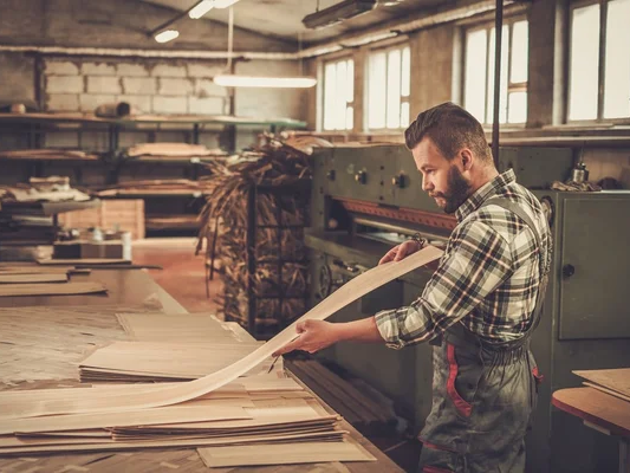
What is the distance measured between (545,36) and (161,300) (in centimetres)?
510

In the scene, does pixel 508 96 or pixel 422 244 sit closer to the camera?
pixel 422 244

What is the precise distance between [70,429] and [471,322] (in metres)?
0.94

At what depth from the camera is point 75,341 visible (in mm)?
2768

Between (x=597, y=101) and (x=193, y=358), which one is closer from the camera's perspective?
(x=193, y=358)

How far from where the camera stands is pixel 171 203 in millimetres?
13654

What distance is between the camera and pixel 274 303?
6492 mm

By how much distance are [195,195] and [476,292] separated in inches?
435

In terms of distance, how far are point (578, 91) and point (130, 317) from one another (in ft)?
17.8

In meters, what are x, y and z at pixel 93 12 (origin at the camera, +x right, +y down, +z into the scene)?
(-3.16, -3.21, 12.87)

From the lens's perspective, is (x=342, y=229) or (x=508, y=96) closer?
(x=342, y=229)

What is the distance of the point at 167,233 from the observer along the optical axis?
1361 cm

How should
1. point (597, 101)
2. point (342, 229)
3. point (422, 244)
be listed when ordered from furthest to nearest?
point (597, 101) → point (342, 229) → point (422, 244)

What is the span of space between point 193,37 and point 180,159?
1941mm

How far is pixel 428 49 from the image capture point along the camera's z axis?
9779mm

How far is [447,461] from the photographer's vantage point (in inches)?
91.0

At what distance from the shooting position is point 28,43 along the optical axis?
12.6 metres

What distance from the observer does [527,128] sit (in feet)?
26.0

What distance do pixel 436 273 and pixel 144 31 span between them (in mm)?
11727

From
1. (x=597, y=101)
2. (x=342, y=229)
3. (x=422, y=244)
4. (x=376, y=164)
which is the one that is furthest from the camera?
(x=597, y=101)

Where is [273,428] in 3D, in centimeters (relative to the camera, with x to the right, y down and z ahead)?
(-9, 40, 188)

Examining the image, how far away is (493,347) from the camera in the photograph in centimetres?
220

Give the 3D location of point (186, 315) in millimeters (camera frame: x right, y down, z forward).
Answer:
(-453, 277, 3171)
